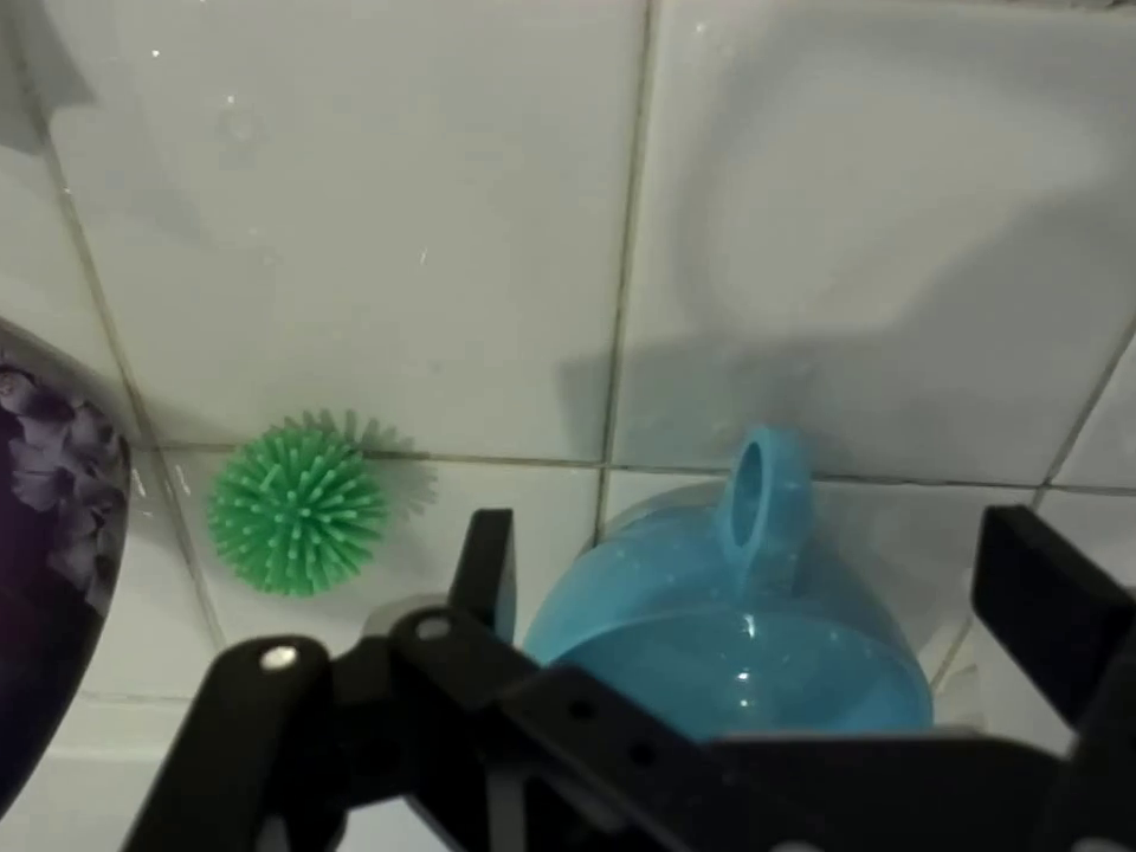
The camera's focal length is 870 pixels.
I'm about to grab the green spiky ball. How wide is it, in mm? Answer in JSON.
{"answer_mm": 36}

